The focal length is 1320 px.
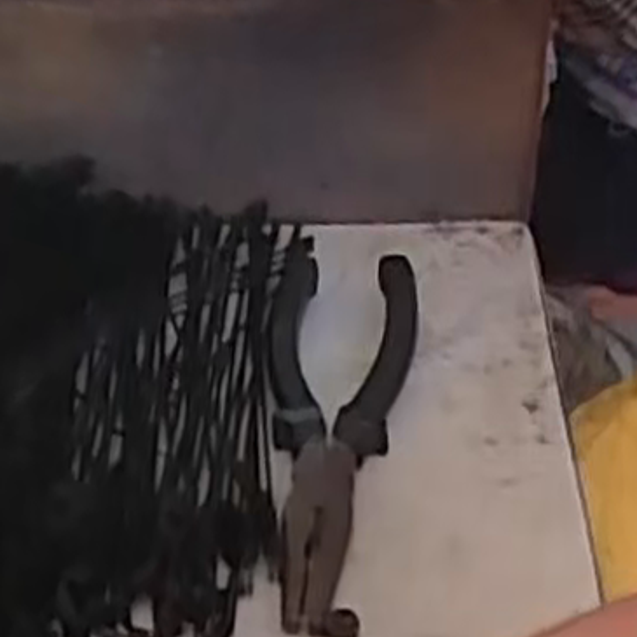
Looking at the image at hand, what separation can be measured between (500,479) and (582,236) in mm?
557

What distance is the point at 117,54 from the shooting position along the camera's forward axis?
1.827 feet

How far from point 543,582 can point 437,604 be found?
36mm

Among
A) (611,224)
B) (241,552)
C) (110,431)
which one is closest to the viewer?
(241,552)

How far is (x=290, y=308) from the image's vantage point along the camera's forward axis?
21.33 inches

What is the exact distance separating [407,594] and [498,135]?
24.1 cm

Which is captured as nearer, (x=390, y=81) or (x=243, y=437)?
(x=243, y=437)

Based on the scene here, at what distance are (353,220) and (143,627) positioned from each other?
0.245 meters

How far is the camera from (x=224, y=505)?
44.4 cm

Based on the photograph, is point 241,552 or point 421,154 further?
point 421,154

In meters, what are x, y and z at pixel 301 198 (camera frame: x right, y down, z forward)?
(-0.008, -0.055, 0.599)

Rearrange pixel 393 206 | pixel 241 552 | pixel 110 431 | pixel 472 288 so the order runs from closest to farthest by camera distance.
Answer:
pixel 241 552 < pixel 110 431 < pixel 472 288 < pixel 393 206

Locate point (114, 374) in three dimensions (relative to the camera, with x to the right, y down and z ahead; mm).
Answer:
(-79, 21, 508)

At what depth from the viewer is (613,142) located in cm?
97.4

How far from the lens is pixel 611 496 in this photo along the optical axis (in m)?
0.707

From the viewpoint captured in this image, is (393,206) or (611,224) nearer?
(393,206)

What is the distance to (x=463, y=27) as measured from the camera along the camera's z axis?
1.810 ft

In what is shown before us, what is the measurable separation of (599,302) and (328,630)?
0.683m

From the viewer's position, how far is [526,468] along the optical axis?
1.541 feet

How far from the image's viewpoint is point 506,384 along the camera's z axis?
1.664 ft

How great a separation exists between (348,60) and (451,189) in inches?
3.18

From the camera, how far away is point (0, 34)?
551 millimetres

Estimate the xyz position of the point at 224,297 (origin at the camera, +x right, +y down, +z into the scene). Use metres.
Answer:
(-0.038, -0.009, 0.536)
